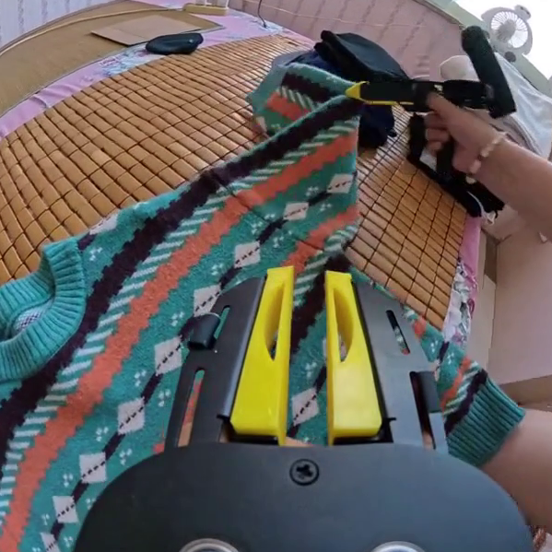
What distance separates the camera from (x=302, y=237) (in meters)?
0.259

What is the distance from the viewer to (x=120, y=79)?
36.4 cm

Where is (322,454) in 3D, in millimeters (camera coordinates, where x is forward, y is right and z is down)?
(49, 9, 40)

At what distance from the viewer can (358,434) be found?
2.31 inches

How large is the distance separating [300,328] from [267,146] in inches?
7.68

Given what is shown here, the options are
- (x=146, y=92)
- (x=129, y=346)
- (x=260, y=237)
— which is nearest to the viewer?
(x=129, y=346)

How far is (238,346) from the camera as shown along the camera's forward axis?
0.084m

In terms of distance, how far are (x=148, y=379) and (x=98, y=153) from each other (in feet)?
0.954

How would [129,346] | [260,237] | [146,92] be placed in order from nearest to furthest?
1. [129,346]
2. [260,237]
3. [146,92]

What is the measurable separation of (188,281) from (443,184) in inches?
18.16

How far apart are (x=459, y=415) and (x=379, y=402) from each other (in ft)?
0.779

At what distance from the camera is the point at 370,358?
0.077m

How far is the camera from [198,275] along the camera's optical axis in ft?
0.733

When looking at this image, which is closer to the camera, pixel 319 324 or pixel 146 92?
pixel 319 324

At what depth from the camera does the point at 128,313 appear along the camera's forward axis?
0.197m

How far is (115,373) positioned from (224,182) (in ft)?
0.668

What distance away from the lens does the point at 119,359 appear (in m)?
0.180

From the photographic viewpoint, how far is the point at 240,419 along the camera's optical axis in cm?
6.5

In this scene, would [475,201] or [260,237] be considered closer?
[260,237]

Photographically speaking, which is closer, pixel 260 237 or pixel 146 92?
pixel 260 237

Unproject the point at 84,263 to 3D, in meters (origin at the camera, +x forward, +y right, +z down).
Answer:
(0.199, -0.172, -0.010)

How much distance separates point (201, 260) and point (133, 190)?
0.130m

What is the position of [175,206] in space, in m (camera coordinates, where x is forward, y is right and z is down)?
(0.241, -0.100, -0.066)
